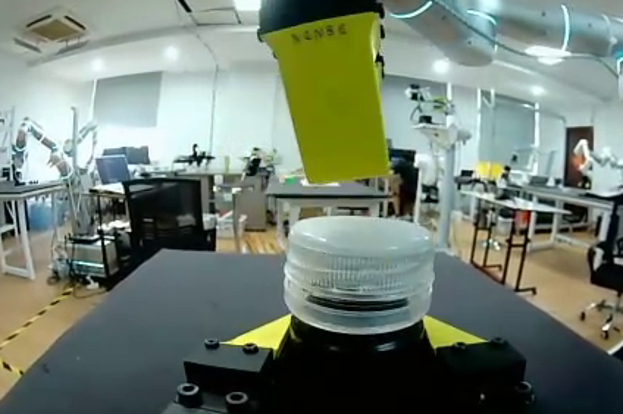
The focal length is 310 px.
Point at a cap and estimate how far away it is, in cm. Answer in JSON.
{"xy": [360, 272], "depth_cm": 7.4}
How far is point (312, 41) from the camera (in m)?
0.080
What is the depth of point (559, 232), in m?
4.159
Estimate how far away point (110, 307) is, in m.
0.334
